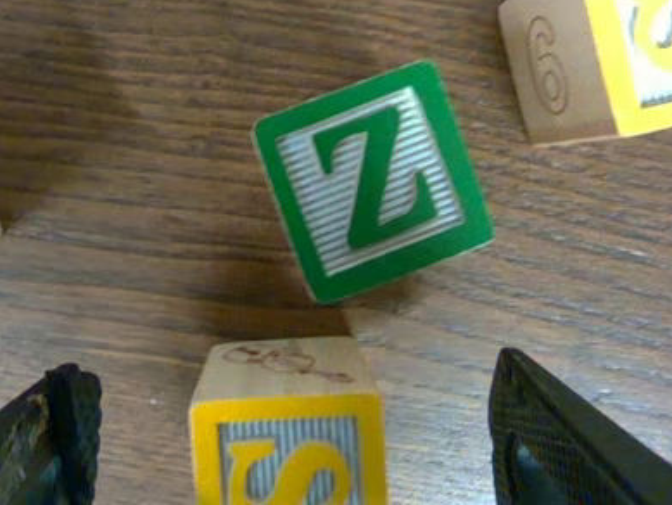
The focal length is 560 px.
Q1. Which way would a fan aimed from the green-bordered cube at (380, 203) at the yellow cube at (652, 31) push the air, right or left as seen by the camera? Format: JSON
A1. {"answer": "right"}

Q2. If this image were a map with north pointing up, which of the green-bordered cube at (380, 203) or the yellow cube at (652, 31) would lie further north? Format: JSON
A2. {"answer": "the yellow cube"}

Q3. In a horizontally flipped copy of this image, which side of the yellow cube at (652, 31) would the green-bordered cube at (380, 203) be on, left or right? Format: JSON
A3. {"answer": "right"}

